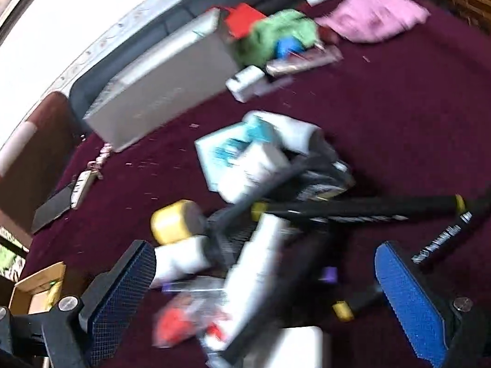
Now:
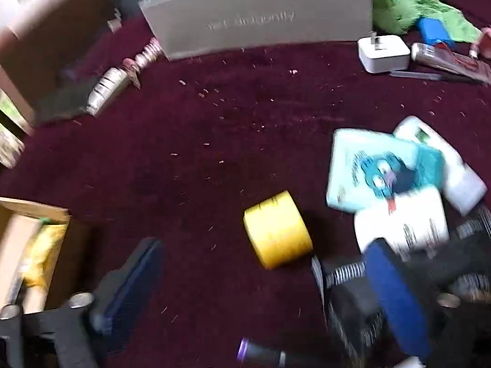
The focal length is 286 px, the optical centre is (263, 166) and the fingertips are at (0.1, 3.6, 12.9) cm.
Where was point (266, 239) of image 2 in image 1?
[165, 228]
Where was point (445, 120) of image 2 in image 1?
[296, 103]
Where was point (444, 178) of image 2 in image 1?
[279, 137]
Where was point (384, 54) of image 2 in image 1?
[244, 84]
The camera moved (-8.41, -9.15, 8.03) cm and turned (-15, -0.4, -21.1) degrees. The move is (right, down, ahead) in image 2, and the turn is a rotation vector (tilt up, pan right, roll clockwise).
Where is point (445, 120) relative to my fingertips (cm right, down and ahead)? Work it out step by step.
Same point in image 1: (296, 103)
Lens distortion: too large to triangulate
Depth ≈ 22.0 cm
Right of the camera ≈ 16.7 cm
Down from the camera ≈ -4.2 cm
Offset = (right, down, depth) - fingertips = (16.7, -4.2, 22.0) - (0.1, 3.6, 12.9) = (16.6, -7.8, 9.1) cm
Between the fingers? no
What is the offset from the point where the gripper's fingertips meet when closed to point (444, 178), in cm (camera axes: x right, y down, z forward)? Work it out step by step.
Same point in image 1: (279, 137)
Lens distortion: too large to triangulate
Depth ≈ 16.5 cm
Right of the camera ≈ 12.2 cm
Down from the camera ≈ 0.8 cm
Offset = (right, down, depth) - fingertips = (12.2, 0.8, 16.5) - (0.1, 3.6, 12.9) = (12.1, -2.8, 3.6) cm
Between the fingers? no
